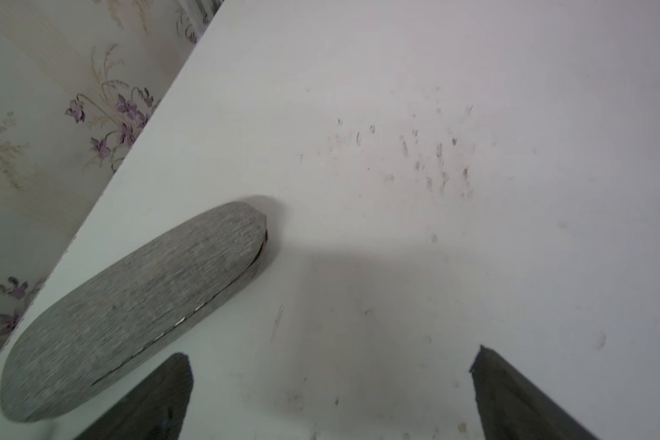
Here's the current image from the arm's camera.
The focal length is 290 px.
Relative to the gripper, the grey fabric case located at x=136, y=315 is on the left.
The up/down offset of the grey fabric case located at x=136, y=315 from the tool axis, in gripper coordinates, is 39mm down.
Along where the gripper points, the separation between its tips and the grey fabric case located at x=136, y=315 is 57mm.
